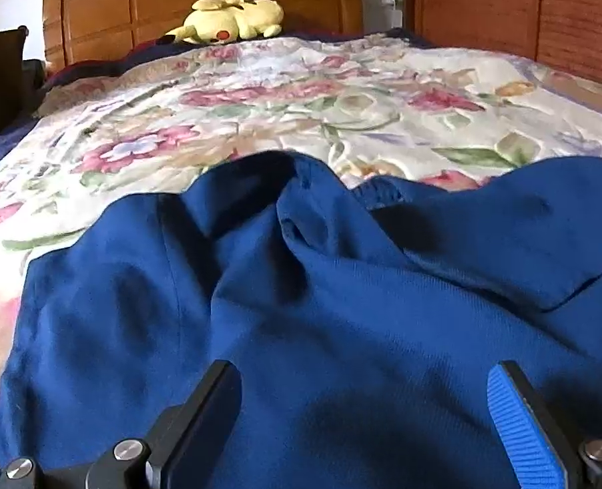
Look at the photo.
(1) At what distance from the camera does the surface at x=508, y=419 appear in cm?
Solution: About 8.7 centimetres.
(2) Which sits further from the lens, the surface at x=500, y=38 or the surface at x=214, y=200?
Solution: The surface at x=500, y=38.
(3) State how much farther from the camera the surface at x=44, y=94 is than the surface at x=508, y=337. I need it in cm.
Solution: About 106.8 centimetres.
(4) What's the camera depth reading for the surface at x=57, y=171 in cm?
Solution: About 56.0 centimetres.
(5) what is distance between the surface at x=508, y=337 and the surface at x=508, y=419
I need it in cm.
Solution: About 6.4 centimetres.
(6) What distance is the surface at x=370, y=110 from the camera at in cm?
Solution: About 62.4 centimetres.
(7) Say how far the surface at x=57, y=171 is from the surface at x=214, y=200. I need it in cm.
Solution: About 43.8 centimetres.
